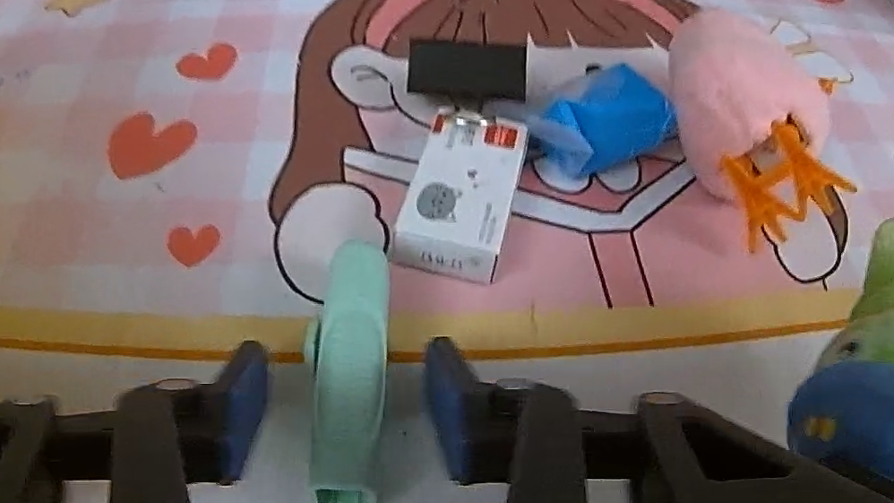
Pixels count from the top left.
1. If this photo were rotated 180 degrees, which side of the black binder clip would the blue packet located at (609, 114) be on: right or left?
[1] right
[2] left
[2] left
2. Suppose a light puff of air blows the blue packet located at (609, 114) slightly toward the camera's left. Do the blue packet located at (609, 114) and the black binder clip end up closer together or further apart?
[1] closer together
[2] further apart
[1] closer together
